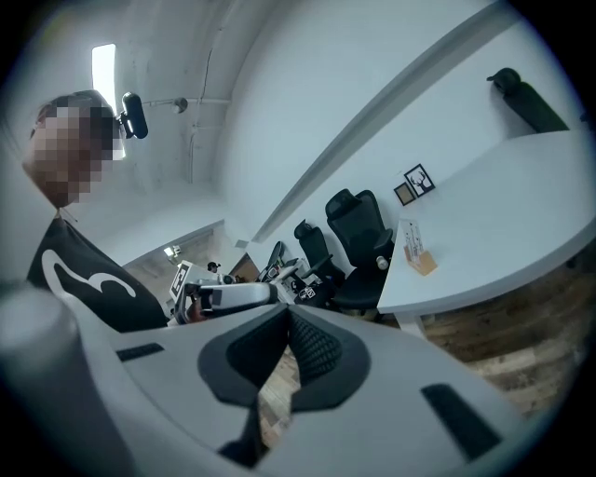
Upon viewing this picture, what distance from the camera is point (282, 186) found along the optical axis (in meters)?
1.48

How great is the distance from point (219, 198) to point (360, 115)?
2677 mm

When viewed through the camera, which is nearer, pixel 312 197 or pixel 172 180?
pixel 312 197

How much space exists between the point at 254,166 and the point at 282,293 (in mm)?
1624

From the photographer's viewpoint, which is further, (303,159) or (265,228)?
(265,228)

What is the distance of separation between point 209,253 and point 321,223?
5559mm

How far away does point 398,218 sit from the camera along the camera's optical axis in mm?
984

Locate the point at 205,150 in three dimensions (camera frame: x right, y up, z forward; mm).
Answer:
(-1475, 1472, 1907)

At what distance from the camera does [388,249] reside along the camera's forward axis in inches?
38.53

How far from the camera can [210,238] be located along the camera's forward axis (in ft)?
15.54

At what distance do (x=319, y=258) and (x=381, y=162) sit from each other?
43.22 inches

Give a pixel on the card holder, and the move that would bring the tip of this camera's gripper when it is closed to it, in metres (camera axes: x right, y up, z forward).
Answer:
[415,251], offset (0.329, 0.019, 0.196)

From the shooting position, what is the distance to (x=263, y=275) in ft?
6.02

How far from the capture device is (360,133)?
2.922ft

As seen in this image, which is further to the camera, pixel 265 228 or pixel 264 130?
pixel 265 228

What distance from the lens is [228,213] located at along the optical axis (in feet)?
8.39

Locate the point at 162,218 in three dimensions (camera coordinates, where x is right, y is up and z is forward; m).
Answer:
(-2.182, 0.331, 1.834)

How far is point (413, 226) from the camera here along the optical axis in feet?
0.92
